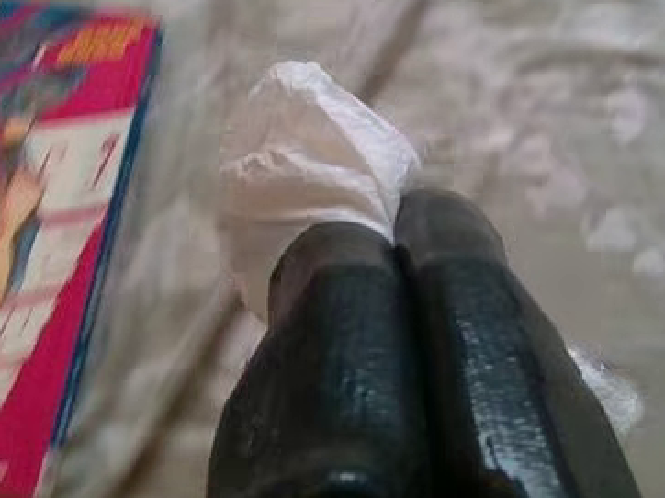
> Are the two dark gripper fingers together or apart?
together
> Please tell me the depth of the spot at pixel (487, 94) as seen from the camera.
Approximately 370 mm
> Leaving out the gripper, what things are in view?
crumpled white material, a colourful printed book or box, pale cloth
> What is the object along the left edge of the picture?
a pink and blue printed book, magazine or box
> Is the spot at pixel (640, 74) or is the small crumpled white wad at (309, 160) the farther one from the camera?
The spot at pixel (640, 74)
